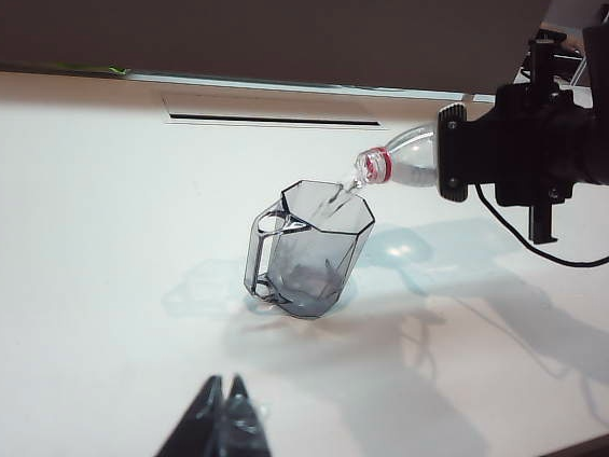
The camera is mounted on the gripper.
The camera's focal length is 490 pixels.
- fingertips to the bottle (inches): 14.7
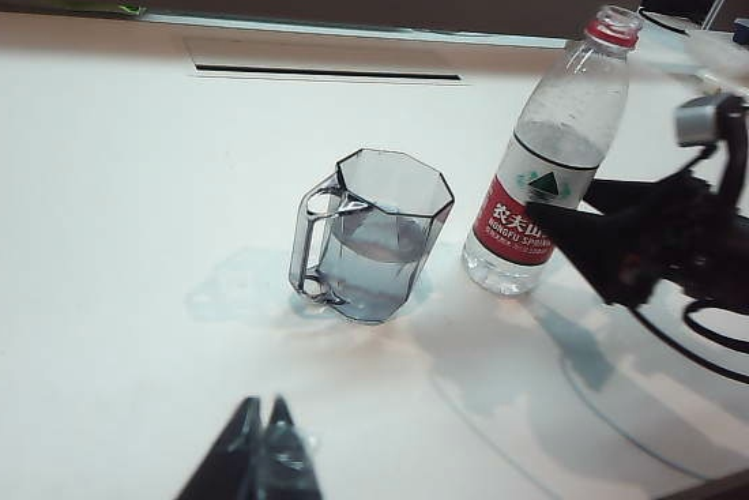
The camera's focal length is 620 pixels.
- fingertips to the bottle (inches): 14.6
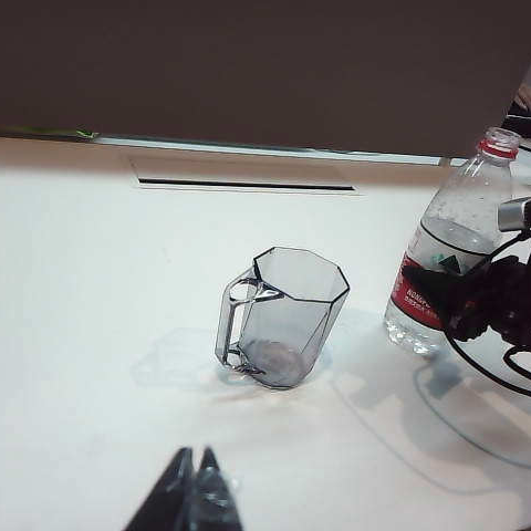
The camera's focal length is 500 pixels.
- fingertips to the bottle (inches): 16.6
